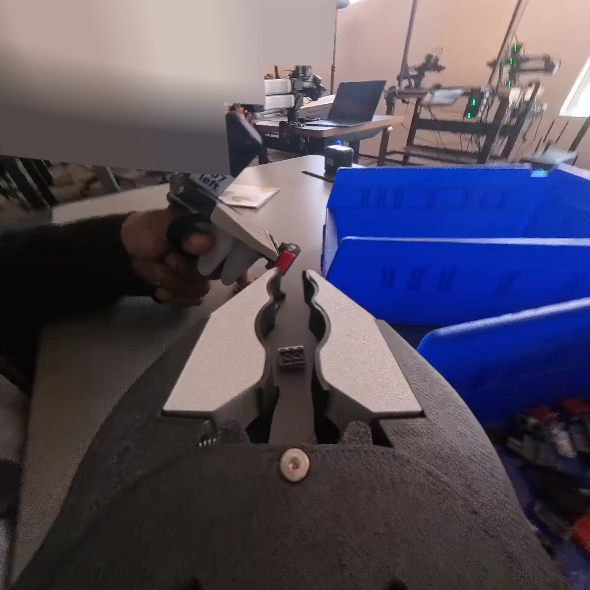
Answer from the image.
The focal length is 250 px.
the laptop @ (354, 102) camera depth: 1411 millimetres.
lens-to-loose grey brick @ (290, 357) distance: 221 millimetres.
lens-to-pixel (60, 372) distance: 225 millimetres.
pixel (221, 539) compared to pixel (182, 306), nearer: Pixel (221, 539).
pixel (165, 318) vs pixel (445, 205) nearer: Pixel (165, 318).
pixel (9, 442) z distance from camera: 176 millimetres.
pixel (62, 395) depth: 208 millimetres.
